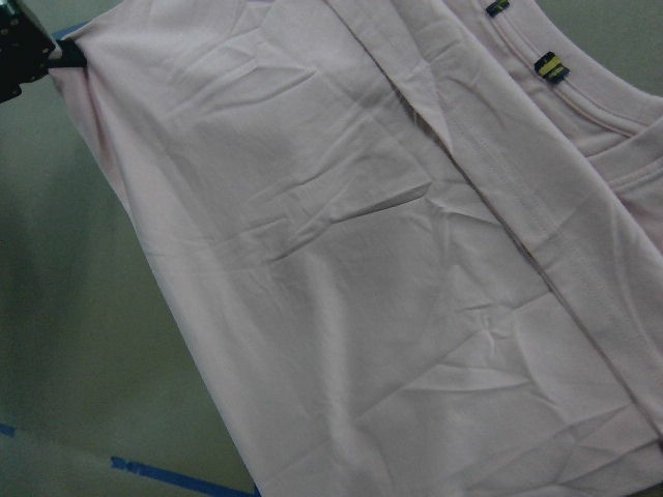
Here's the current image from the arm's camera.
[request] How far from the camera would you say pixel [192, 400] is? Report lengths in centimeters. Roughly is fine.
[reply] about 38 cm
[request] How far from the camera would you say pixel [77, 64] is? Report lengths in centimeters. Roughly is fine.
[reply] about 40 cm
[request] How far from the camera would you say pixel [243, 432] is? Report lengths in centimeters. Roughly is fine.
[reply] about 34 cm
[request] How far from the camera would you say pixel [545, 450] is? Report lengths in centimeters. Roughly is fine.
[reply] about 27 cm
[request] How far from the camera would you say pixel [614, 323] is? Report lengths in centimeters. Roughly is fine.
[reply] about 25 cm
